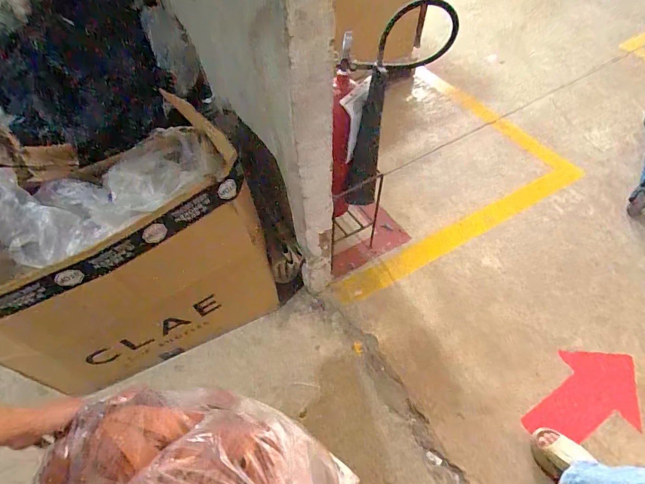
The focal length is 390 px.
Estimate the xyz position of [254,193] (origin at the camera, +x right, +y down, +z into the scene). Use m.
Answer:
(-0.204, -0.145, 1.154)

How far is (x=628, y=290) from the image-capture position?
60.65 inches

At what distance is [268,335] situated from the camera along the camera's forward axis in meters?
1.378

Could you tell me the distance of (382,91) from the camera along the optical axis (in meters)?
1.069

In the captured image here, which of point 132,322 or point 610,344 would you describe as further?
point 610,344

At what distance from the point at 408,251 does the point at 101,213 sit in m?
1.145

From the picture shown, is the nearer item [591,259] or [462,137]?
[591,259]

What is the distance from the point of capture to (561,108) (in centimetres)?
218.8

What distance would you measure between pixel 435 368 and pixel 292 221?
27.45 inches

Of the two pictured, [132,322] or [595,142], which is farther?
[595,142]

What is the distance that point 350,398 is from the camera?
1.257 m

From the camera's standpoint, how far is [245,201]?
3.739 feet

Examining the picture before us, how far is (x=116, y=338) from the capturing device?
115.9 cm

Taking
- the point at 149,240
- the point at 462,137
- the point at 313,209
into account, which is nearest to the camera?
the point at 149,240

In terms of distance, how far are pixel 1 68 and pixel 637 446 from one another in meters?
2.459

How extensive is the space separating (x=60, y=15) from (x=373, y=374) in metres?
1.661

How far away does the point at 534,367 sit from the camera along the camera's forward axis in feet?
4.345

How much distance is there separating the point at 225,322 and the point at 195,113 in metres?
0.674

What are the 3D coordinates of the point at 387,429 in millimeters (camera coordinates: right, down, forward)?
(199, 575, 1196)

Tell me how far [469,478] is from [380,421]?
28.8cm

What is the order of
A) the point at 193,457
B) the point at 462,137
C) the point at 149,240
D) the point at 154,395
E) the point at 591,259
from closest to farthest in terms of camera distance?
the point at 193,457 → the point at 154,395 → the point at 149,240 → the point at 591,259 → the point at 462,137

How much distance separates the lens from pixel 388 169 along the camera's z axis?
1.867m

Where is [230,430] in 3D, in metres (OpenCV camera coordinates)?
(-0.134, 0.275, 0.564)
